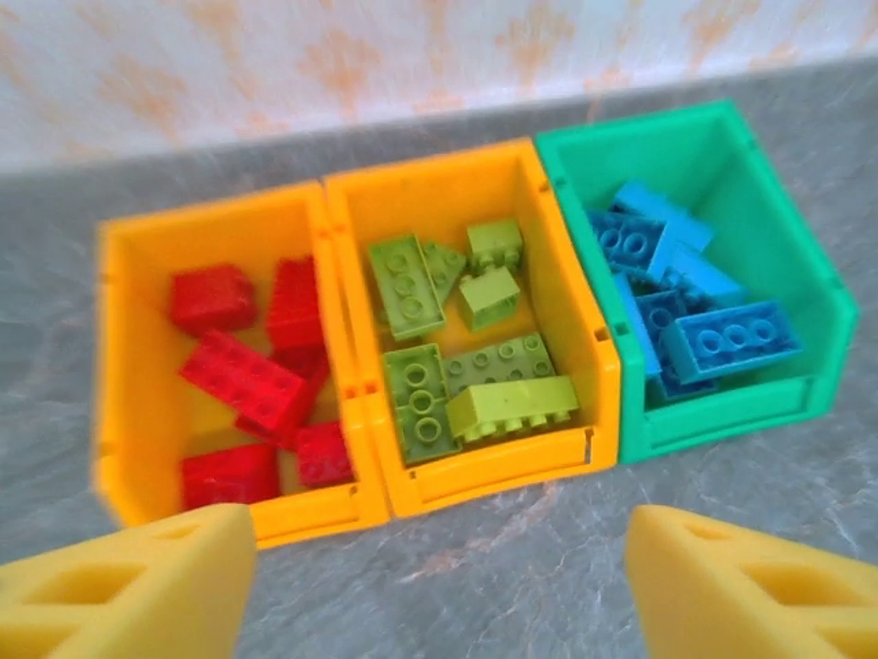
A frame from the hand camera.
Q: Please, the length of the green bin? Give it in mm. Number only.
A: 185
